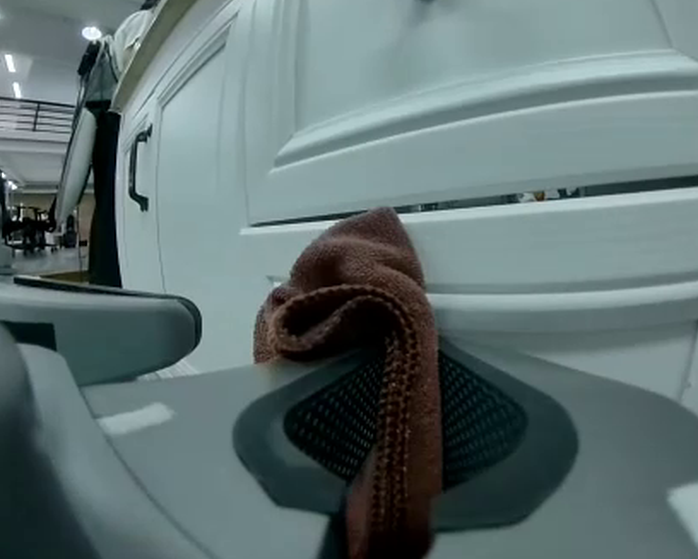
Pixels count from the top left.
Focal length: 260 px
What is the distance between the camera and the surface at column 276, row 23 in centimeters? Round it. It's about 13 centimeters away.
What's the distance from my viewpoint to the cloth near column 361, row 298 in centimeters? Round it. 10 centimeters.
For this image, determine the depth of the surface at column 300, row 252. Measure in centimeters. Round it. Roughly 14 centimeters.
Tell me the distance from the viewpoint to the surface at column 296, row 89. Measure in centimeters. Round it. Looks like 13 centimeters.
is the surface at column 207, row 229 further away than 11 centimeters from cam Yep.
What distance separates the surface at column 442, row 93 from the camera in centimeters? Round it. Looks like 8 centimeters.
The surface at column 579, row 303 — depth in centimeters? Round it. Maybe 7 centimeters.
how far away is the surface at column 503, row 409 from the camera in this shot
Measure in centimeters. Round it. About 6 centimeters.
